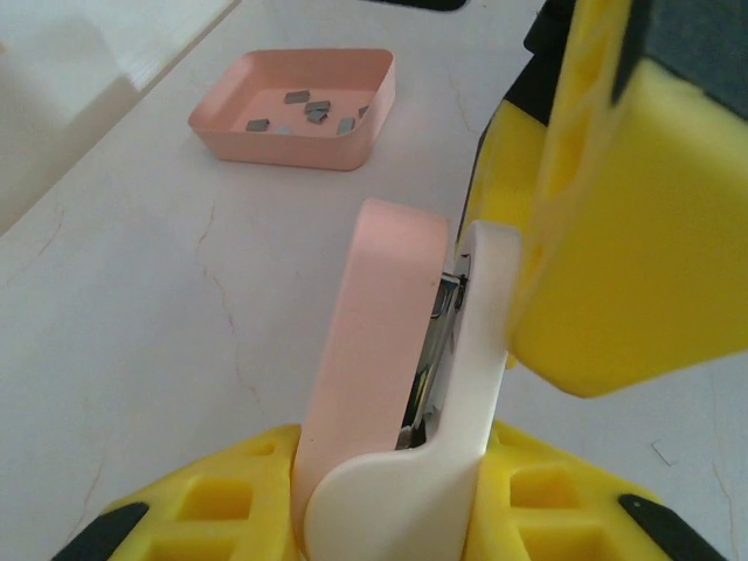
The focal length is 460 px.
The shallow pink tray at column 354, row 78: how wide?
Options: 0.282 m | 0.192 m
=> 0.192 m
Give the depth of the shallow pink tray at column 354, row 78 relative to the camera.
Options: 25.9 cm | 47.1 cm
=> 47.1 cm
